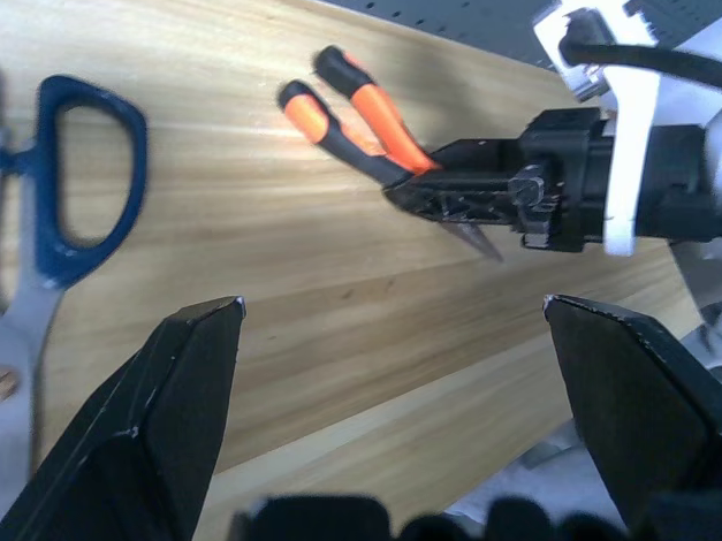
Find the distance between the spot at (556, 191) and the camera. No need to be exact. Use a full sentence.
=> The spot at (556, 191) is at a depth of 187 millimeters.
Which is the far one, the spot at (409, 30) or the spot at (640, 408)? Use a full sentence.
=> From the camera's viewpoint, the farther of the spot at (409, 30) and the spot at (640, 408) is the spot at (409, 30).
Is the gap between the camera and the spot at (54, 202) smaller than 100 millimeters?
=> No
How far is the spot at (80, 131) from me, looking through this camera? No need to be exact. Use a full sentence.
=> The distance between the lens and the spot at (80, 131) is 170 millimeters.
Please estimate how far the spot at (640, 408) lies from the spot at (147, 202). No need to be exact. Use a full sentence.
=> Measured in 3D, the distance from the spot at (640, 408) to the spot at (147, 202) is 174 millimeters.
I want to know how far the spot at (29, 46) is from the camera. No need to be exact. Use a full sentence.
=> From the viewpoint of this photo, the spot at (29, 46) is 168 millimeters away.
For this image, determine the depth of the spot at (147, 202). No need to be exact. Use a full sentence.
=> The depth of the spot at (147, 202) is 178 millimeters.
